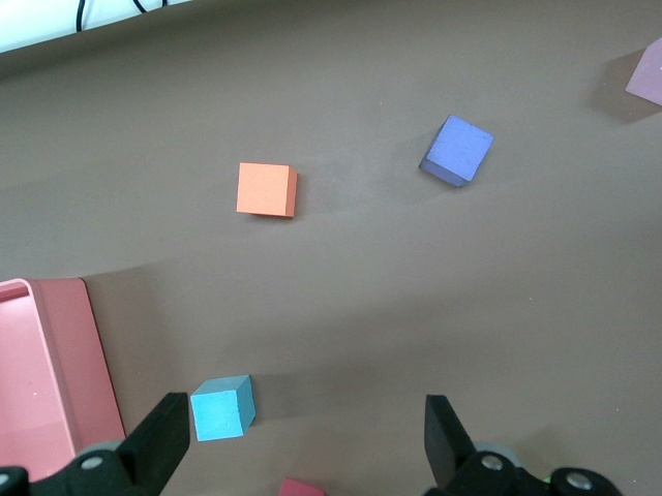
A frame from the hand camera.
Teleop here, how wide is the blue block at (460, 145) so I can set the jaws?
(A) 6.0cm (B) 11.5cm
(A) 6.0cm
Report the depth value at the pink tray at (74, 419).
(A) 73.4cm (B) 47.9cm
(B) 47.9cm
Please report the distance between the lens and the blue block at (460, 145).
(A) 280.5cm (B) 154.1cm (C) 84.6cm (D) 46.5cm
(D) 46.5cm
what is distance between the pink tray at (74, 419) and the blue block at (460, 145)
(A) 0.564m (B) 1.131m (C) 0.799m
(A) 0.564m
